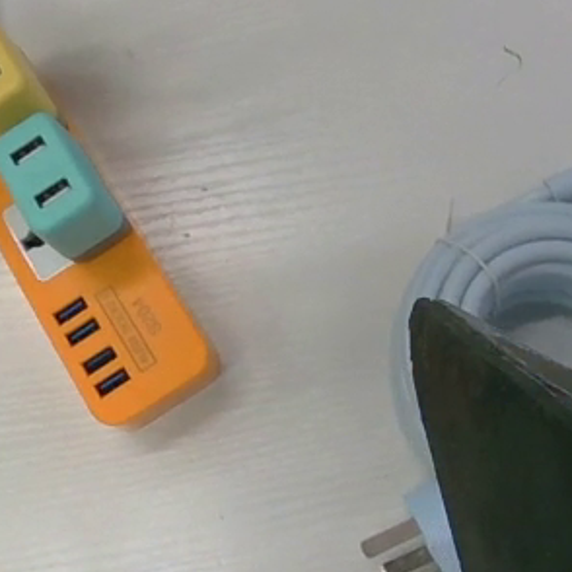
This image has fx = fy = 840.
is the teal plug at (53,179) thinner than 5 cm across
a: No
b: Yes
-> b
Need the teal plug at (53,179)'s length.
a: 4.9 cm
b: 2.4 cm
c: 0.6 cm
d: 1.2 cm
-> a
Depth estimate for the orange power strip at (127,339), please.
a: 9.3 cm
b: 5.1 cm
c: 30.6 cm
d: 16.9 cm
-> c
